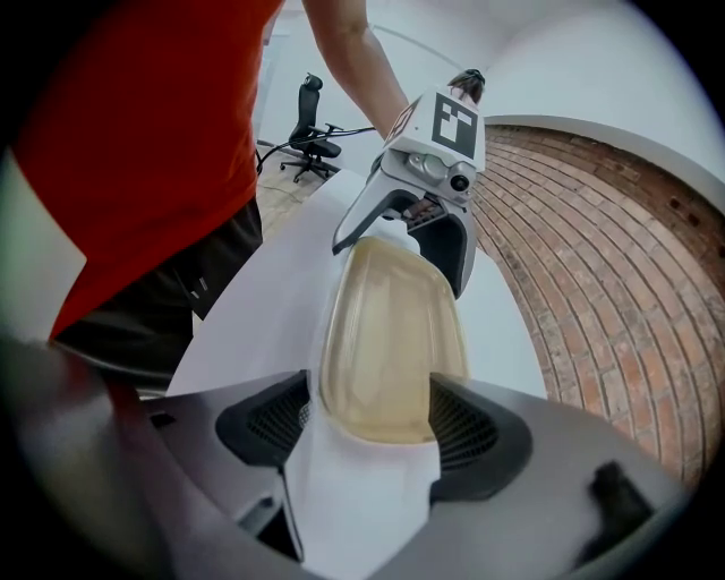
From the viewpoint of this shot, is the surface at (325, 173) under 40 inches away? no
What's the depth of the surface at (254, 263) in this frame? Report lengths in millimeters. From where the picture was taken, the surface at (254, 263) is about 165 millimeters away.
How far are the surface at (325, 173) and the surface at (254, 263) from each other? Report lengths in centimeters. The vector from the surface at (325, 173) to the surface at (254, 263) has a length of 235.5 centimeters.
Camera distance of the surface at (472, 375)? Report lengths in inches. Along the camera's viewing axis, the surface at (472, 375) is 7.7 inches out.
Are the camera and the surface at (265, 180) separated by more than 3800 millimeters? no
